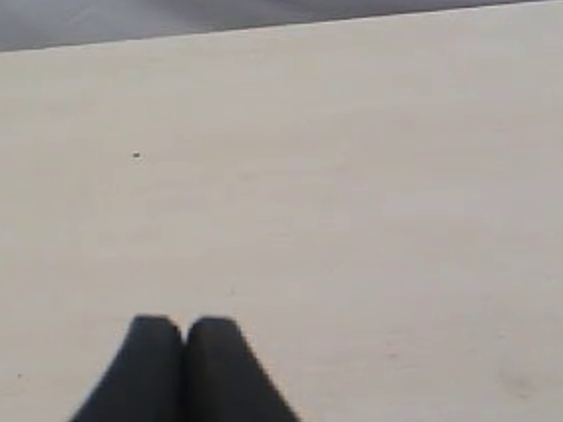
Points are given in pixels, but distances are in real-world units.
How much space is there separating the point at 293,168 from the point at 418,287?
11.9 cm

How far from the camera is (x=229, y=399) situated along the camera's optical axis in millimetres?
96

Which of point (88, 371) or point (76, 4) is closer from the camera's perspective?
point (88, 371)

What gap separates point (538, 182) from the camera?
522 millimetres

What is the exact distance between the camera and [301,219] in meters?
0.505

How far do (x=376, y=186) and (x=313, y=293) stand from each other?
0.094 m

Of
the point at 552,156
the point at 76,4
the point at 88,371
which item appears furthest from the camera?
the point at 76,4

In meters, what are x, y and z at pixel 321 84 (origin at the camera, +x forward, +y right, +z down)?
(0.626, 0.025, -0.080)

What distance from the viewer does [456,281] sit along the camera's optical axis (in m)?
0.459

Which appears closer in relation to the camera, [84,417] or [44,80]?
[84,417]

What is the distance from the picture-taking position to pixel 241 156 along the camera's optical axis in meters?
0.562

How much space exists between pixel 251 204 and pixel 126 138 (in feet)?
0.364

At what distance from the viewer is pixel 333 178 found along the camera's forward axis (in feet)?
1.760

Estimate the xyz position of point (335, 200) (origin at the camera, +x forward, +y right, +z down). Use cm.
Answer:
(51.8, 2.8, -0.6)

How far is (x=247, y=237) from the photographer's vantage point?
1.622ft

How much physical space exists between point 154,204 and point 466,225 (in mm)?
160

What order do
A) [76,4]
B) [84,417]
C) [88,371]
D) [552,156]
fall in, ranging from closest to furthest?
[84,417]
[88,371]
[552,156]
[76,4]

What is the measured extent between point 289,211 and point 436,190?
0.077 m

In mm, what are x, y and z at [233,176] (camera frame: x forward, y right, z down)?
(544, -26, -19)

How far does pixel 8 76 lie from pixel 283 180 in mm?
245

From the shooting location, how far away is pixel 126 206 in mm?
524

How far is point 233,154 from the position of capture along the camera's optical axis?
1.844 ft

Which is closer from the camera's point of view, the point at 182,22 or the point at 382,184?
the point at 382,184
